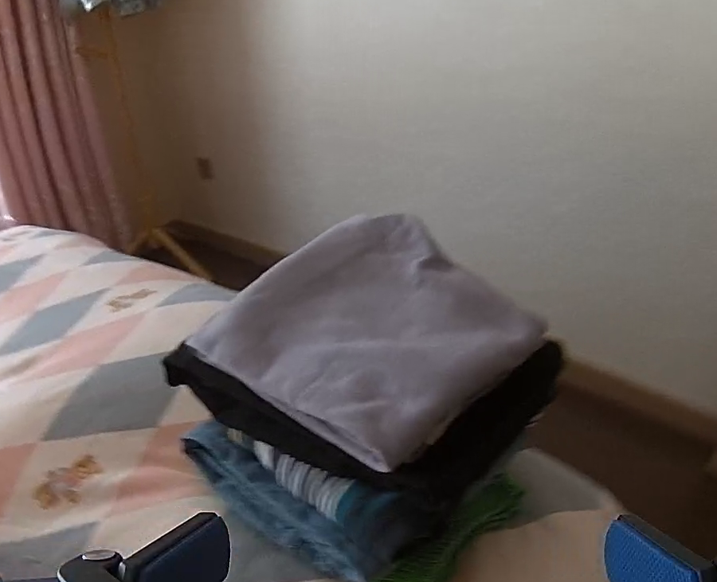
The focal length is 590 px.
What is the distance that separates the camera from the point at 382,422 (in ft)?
1.15

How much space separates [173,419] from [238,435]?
0.516 feet

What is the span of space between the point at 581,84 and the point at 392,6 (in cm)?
51.7

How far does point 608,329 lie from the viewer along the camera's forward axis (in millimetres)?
1364

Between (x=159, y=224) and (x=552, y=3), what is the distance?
68.70 inches

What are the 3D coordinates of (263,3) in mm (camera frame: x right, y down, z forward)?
(-294, -865, 1644)

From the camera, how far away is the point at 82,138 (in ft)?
6.36

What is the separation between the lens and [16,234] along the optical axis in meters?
1.16

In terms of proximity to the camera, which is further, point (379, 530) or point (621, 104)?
point (621, 104)

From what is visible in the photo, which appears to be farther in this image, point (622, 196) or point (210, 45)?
point (210, 45)

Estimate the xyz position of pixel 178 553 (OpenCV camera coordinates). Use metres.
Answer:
(-0.036, 0.050, 0.106)

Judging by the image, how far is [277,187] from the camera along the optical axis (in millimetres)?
1961

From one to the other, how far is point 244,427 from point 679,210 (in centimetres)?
105.8

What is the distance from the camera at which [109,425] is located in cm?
59.2

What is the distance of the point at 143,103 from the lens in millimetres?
2118

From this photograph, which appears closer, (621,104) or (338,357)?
(338,357)

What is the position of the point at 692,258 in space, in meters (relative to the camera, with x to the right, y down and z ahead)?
(0.703, -0.093, 1.146)

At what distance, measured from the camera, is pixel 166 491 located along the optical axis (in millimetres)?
520

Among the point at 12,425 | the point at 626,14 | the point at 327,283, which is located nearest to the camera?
the point at 327,283

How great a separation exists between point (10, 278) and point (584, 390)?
1.31 m

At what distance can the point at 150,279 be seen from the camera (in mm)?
890

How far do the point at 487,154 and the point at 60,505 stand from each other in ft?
3.93

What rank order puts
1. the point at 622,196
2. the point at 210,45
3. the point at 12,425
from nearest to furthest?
1. the point at 12,425
2. the point at 622,196
3. the point at 210,45
